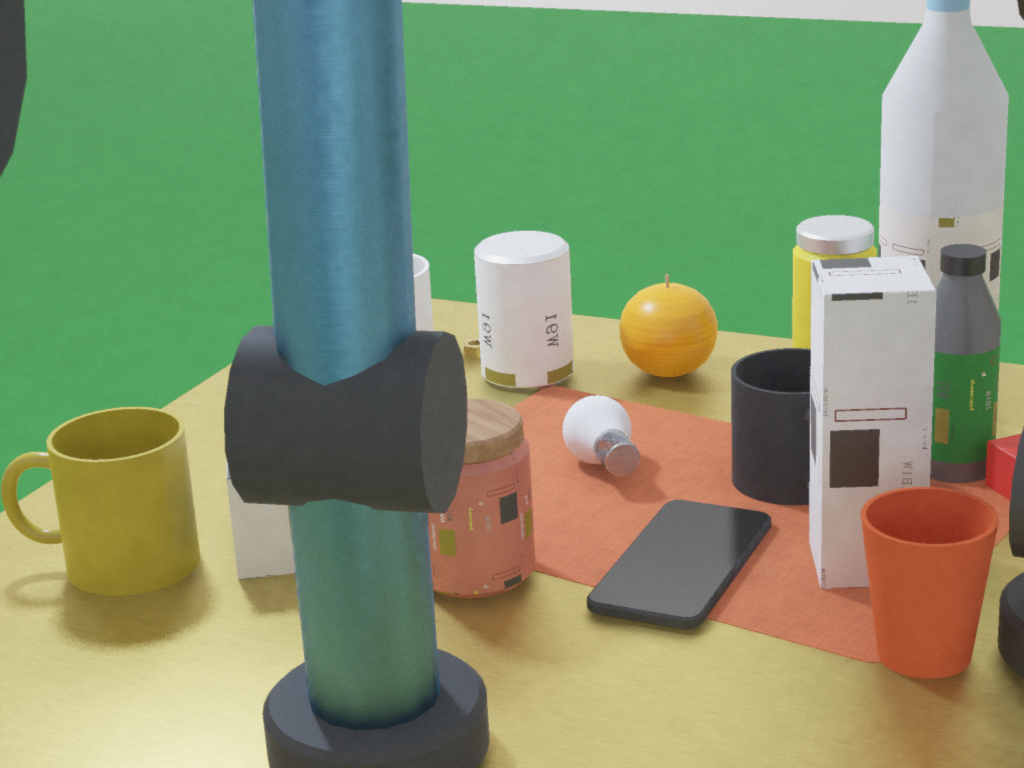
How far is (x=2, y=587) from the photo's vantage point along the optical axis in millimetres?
1248

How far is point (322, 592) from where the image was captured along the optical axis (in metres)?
0.978

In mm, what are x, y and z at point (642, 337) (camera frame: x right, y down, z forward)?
(101, -36, 1490)

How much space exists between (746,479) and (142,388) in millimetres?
2188

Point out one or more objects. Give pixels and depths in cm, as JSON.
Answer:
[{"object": "bulb", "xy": [601, 435], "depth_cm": 133.8}, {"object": "jar", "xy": [487, 509], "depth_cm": 117.3}]

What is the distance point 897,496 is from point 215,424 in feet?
1.922

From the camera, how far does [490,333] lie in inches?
59.13

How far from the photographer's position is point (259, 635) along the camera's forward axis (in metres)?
1.172

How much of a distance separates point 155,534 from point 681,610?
13.26 inches

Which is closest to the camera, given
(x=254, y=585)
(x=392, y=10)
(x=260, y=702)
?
(x=392, y=10)

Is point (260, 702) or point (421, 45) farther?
point (421, 45)

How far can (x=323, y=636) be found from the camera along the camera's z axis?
989 mm

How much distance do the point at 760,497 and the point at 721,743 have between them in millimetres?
299

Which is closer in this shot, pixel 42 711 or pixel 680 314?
pixel 42 711

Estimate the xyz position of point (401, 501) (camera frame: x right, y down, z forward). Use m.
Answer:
(-0.054, 0.058, 0.944)

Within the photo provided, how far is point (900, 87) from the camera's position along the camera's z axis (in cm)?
135.7

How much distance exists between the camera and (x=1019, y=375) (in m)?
1.491

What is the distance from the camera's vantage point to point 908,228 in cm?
137.8
